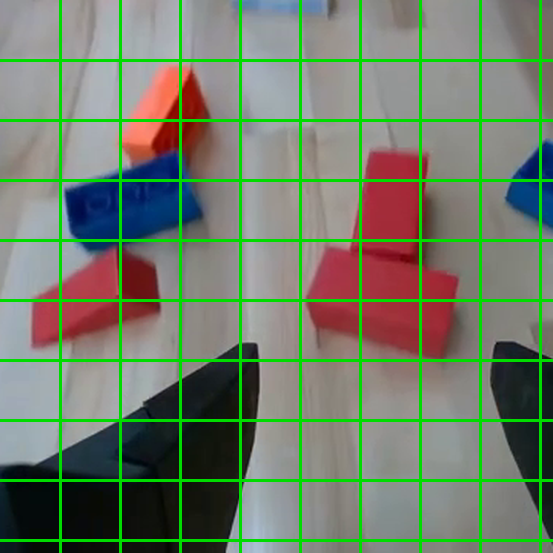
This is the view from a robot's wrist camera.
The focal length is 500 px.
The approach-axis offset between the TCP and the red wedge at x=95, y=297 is 120 mm.
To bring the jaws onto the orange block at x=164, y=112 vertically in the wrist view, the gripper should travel 50 mm up.
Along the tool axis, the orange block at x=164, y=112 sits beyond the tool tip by 192 mm.
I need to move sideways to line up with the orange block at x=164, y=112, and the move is 101 mm left.
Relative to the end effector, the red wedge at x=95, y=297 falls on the left.
